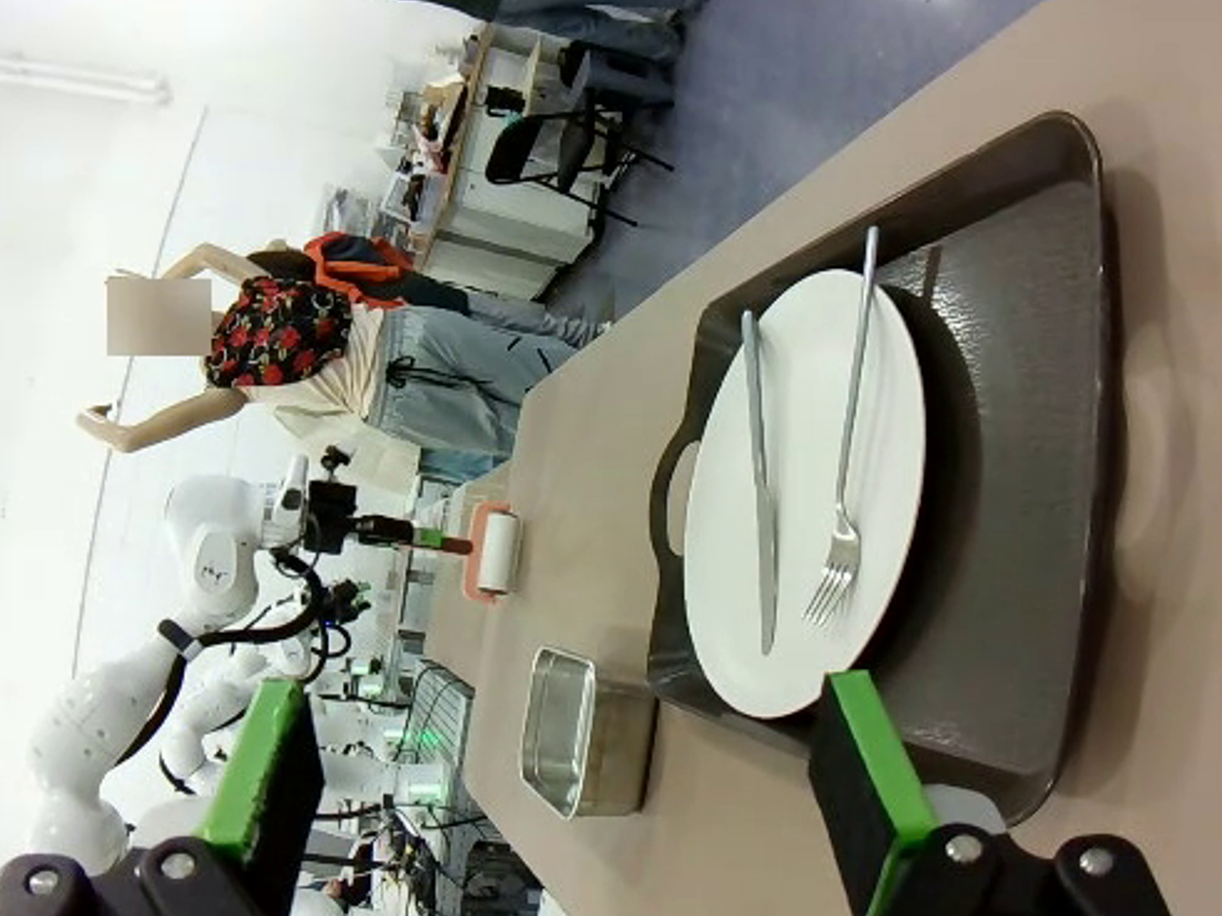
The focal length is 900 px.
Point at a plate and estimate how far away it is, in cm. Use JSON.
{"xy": [807, 329], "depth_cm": 52.4}
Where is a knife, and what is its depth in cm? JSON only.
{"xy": [750, 329], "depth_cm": 57.7}
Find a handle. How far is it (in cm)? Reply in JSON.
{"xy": [862, 334], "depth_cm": 45.4}
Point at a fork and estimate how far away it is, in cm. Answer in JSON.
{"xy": [839, 571], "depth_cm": 45.2}
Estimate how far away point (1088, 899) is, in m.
0.089
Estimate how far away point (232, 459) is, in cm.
401.7
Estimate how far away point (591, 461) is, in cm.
96.5
